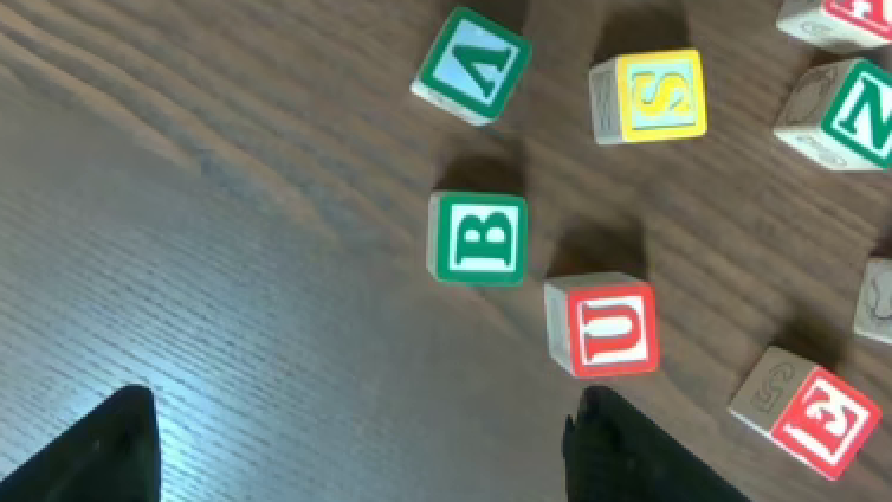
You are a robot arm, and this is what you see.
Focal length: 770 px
Is the yellow cube at column 644, row 86 located at the right of the gripper, in this picture? Yes or no? Yes.
From this vantage point, how far off is the yellow cube at column 644, row 86? A rough figure will do. 26 centimeters.
